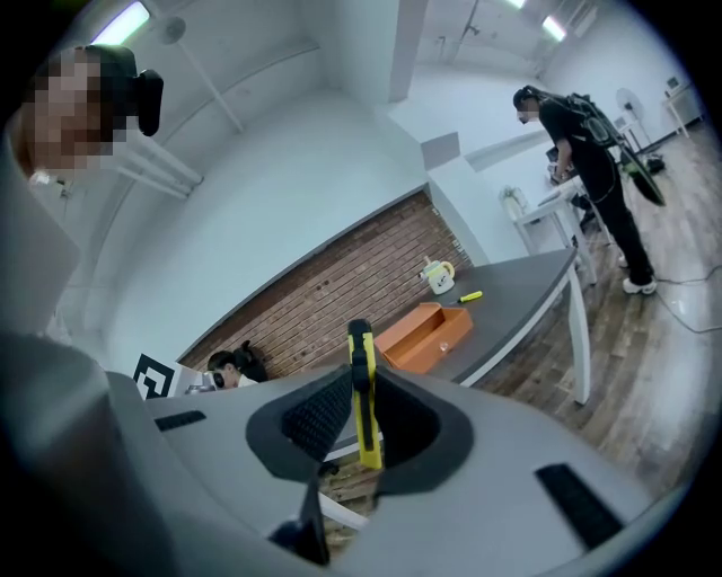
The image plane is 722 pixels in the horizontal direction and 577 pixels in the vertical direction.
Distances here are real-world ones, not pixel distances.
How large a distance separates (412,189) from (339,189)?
1.765 ft

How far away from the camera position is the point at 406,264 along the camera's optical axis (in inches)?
48.64

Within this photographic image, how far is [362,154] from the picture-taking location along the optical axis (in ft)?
3.76

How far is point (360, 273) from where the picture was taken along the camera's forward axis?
1.23m

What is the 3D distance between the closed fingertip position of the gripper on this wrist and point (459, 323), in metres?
0.40

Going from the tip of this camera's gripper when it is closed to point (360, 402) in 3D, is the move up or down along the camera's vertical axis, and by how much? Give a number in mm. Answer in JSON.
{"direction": "down", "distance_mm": 29}

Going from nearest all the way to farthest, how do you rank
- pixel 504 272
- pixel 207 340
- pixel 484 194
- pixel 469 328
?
pixel 469 328 < pixel 504 272 < pixel 484 194 < pixel 207 340

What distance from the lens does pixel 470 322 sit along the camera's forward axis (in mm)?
412

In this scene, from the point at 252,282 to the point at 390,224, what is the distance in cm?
111.2

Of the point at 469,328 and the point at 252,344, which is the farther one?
the point at 252,344

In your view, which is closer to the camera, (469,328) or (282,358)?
(469,328)

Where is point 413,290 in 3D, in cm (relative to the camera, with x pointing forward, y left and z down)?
(122.4, -38.2, 4.5)

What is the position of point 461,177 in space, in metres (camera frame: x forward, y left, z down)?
(1.077, -0.776, -0.826)

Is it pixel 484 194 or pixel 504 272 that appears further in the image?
pixel 484 194

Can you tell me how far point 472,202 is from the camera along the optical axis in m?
1.07

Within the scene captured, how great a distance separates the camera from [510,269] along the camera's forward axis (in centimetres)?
52.9

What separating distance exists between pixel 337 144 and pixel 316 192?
0.48 m

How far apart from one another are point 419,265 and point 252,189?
4.740 feet

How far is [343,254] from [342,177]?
1.889ft

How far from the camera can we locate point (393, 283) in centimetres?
122.8

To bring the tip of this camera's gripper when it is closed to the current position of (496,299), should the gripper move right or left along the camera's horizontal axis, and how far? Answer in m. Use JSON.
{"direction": "right", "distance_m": 0.421}

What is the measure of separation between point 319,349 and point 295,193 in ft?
3.87

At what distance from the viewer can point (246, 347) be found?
1063 millimetres

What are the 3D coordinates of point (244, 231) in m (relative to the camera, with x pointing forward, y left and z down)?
(1.109, 0.888, -0.398)

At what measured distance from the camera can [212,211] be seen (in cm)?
111.3

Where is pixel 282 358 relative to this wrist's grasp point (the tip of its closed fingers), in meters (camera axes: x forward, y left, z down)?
(1.093, 0.612, 0.534)

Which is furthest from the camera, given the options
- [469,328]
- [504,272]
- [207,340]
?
[207,340]
